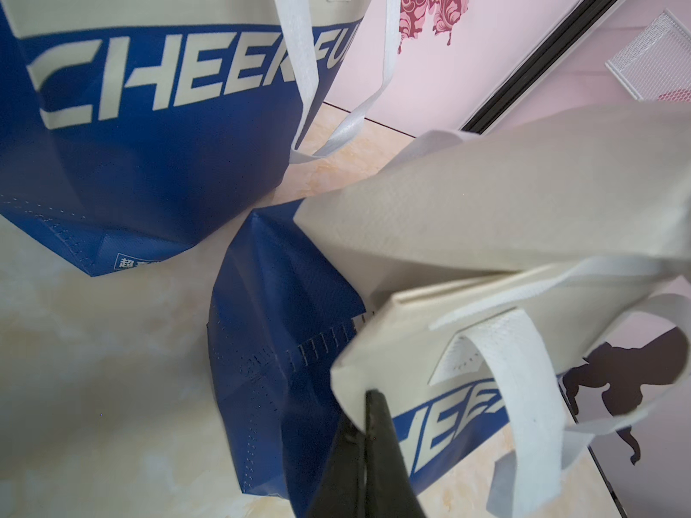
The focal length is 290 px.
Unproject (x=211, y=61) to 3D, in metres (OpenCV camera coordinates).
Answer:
(-0.059, -0.083, 0.130)

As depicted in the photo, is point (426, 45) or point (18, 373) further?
point (426, 45)

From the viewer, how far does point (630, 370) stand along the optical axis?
0.441 meters

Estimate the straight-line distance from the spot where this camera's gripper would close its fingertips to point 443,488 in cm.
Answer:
24.8

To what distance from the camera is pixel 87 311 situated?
202 mm

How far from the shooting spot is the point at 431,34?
0.465 m

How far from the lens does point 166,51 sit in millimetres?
113

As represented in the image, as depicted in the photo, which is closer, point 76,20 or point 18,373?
point 76,20

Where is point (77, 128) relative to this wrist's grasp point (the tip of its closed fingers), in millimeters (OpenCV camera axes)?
(-101, -91, 11)

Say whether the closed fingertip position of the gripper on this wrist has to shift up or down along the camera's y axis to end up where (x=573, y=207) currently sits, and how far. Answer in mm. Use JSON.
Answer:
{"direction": "up", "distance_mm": 58}

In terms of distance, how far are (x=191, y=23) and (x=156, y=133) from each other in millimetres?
46

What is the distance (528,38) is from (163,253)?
67.6 cm

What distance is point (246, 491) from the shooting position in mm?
179

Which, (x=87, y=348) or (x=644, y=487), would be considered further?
(x=644, y=487)

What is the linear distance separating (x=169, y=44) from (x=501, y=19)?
578 millimetres

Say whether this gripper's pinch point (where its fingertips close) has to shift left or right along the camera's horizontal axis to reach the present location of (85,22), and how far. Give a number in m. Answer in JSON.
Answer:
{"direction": "left", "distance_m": 0.082}

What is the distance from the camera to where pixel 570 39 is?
19.31 inches

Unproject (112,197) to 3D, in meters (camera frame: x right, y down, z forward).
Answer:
(-0.114, -0.029, 0.149)

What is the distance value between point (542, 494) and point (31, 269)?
0.287m

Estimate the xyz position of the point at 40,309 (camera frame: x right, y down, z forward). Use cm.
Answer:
(-18.8, 2.9, 19.1)

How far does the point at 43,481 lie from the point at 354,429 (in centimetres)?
19.2

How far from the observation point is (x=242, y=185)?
23.1 cm

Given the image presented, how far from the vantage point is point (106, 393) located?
0.620 feet

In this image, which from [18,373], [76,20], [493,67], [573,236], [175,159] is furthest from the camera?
[493,67]

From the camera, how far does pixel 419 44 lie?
1.559 feet

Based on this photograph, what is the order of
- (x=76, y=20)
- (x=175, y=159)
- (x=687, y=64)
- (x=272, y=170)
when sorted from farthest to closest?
(x=687, y=64), (x=272, y=170), (x=175, y=159), (x=76, y=20)

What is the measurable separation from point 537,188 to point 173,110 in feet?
0.479
